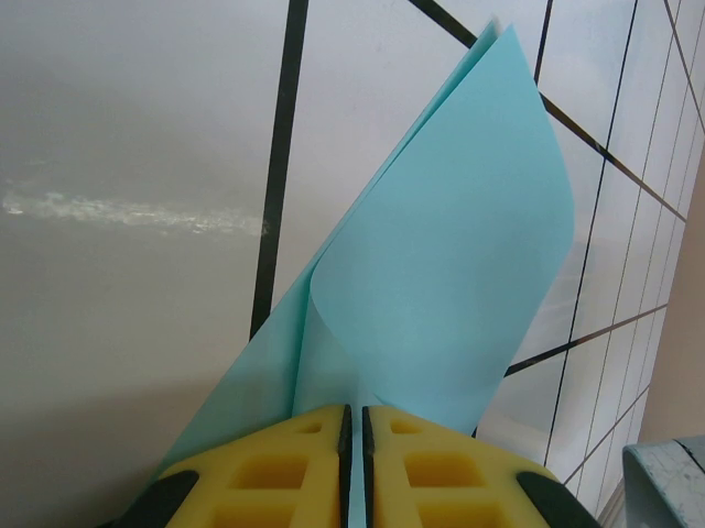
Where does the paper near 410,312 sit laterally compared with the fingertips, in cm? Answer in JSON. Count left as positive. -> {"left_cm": -1.4}
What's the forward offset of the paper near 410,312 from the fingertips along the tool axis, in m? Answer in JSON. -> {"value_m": 0.027}
